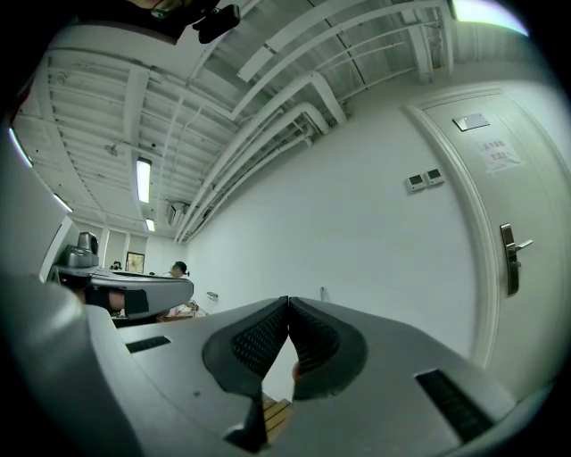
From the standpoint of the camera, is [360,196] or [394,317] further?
[360,196]

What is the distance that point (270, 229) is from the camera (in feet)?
4.536

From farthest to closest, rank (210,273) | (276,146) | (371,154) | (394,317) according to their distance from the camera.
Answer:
(210,273) > (276,146) > (371,154) > (394,317)

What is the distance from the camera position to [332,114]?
3.470 ft

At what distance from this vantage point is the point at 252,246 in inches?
60.73

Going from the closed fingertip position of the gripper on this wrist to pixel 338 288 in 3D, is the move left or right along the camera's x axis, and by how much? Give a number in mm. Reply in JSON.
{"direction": "right", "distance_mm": 344}

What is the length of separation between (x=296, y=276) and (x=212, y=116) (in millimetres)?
1953

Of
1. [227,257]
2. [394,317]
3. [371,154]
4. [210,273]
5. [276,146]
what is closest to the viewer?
[394,317]

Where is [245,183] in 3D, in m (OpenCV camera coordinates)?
(-0.658, -0.741, 2.043)

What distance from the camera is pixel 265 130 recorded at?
1166mm

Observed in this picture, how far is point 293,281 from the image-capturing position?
1058mm

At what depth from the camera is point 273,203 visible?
1440 mm

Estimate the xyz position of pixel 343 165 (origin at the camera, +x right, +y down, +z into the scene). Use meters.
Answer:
(0.450, -0.507, 0.960)

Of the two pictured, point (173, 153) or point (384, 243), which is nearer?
point (384, 243)

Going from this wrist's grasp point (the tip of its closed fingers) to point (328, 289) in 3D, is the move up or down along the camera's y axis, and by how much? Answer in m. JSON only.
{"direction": "down", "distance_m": 0.355}

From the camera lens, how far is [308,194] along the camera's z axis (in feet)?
3.749

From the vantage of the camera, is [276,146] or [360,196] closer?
[360,196]

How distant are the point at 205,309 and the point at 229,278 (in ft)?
4.921

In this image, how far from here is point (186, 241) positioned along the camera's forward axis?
15.846ft

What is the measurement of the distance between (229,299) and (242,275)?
51.2 cm

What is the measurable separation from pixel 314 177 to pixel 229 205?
1.742 m

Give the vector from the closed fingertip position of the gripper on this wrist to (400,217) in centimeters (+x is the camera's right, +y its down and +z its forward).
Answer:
(66.9, -12.5, 54.4)

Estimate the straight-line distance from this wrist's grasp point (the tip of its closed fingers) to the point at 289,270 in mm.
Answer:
1044

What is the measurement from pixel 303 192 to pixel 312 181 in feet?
0.406

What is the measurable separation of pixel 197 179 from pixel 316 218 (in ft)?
7.897

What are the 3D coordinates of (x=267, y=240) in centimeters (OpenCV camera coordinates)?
(-20.5, 11.4, 138.4)

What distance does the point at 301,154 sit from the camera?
51.80 inches
